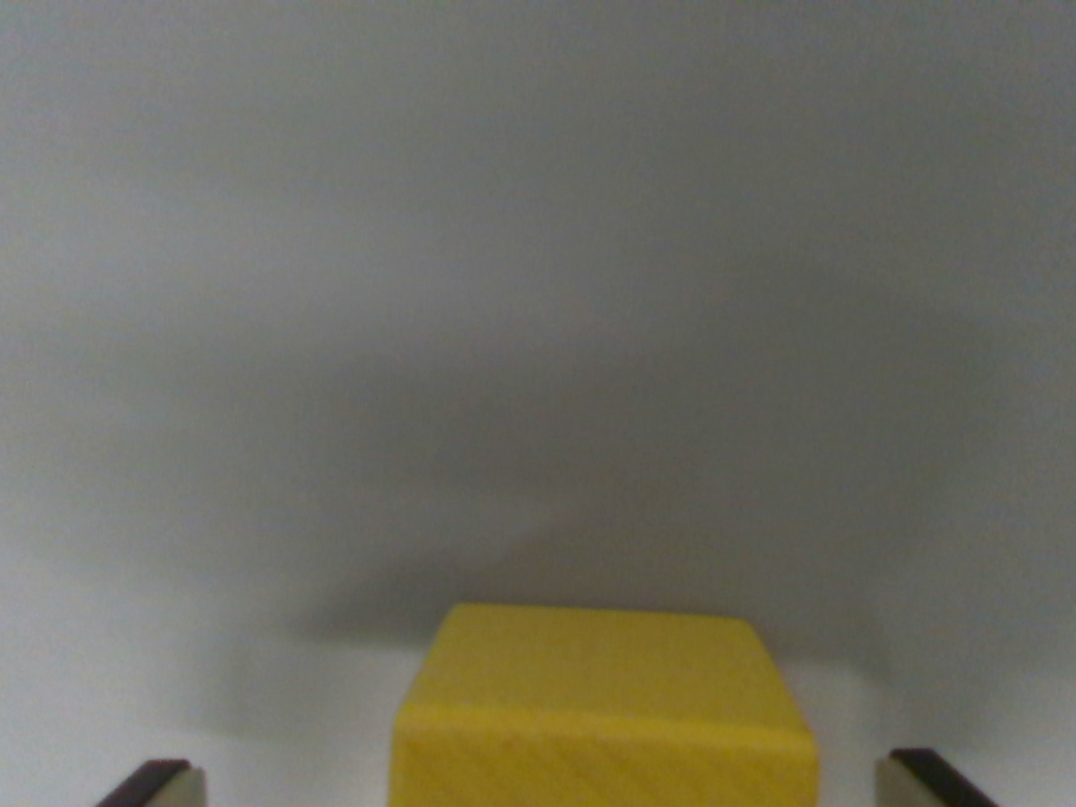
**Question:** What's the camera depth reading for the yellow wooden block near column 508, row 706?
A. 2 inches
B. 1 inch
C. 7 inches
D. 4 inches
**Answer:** D. 4 inches

